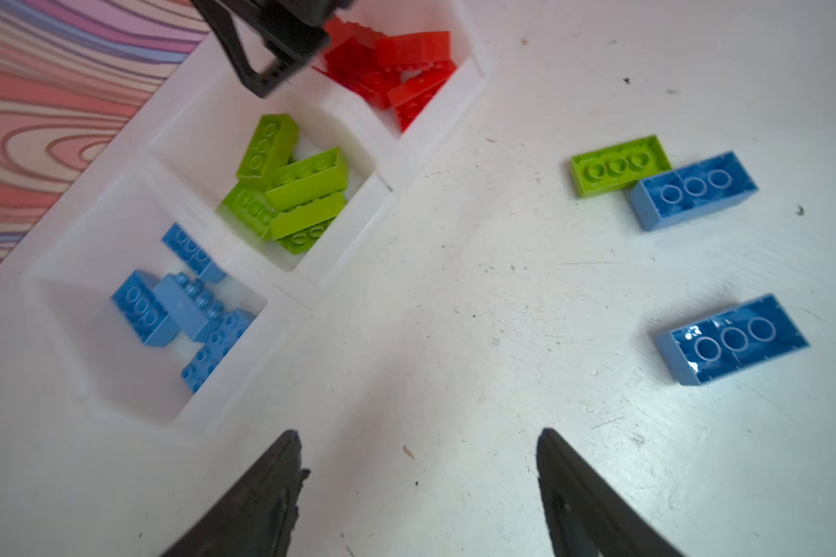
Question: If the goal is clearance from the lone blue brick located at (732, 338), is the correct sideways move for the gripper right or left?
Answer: left

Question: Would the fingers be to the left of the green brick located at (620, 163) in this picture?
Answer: yes

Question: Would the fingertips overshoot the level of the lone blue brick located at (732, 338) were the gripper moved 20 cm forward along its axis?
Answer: yes

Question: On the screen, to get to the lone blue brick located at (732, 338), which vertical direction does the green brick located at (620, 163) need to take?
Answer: down

